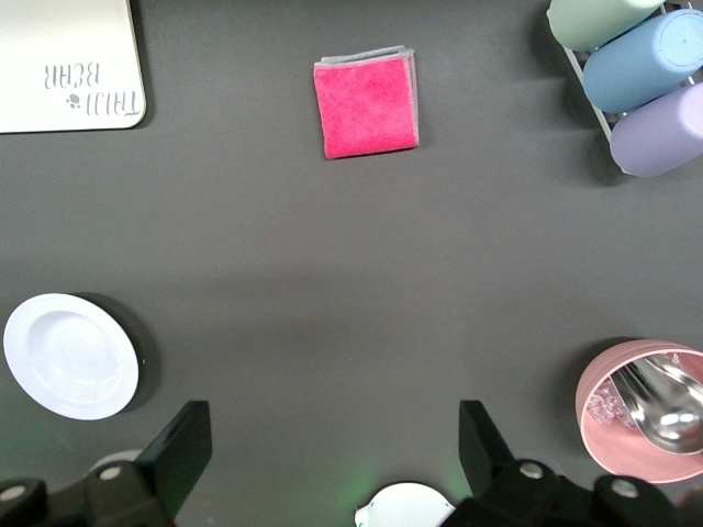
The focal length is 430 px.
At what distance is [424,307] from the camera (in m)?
0.61

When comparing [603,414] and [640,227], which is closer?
[640,227]

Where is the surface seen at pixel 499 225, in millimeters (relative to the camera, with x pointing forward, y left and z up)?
(569, -193, 53)

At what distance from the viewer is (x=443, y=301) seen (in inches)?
23.88

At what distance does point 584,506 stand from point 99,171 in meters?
0.69

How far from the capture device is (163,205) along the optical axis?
24.01 inches

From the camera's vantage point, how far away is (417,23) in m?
0.51

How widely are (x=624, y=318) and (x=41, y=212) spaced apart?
86.2cm

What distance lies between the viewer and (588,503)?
0.323ft

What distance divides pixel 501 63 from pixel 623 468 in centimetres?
55.6

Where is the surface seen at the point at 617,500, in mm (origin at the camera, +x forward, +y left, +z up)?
(92, -57, -51)

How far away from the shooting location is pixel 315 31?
52.4 cm

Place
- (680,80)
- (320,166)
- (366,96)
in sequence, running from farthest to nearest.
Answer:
(320,166)
(366,96)
(680,80)

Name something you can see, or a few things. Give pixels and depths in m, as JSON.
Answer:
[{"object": "pink cup", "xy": [611, 441], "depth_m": 0.591}]

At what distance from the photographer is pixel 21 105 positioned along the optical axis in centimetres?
58.7

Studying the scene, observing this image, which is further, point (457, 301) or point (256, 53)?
point (457, 301)

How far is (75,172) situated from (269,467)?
556mm

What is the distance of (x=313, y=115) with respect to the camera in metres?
0.55
